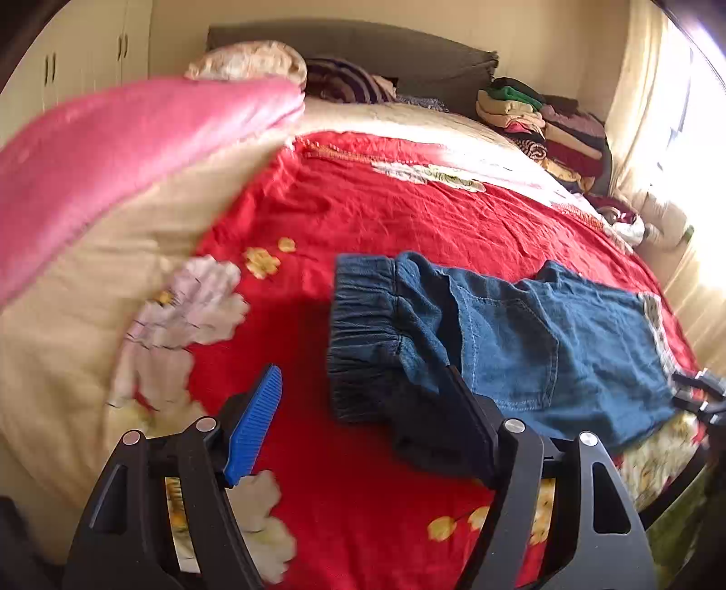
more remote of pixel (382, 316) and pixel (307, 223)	pixel (307, 223)
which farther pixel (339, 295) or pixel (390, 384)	pixel (339, 295)
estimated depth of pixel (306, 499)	12 cm
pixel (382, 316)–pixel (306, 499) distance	11 cm
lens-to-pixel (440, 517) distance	12 cm
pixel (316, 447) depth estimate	13 cm
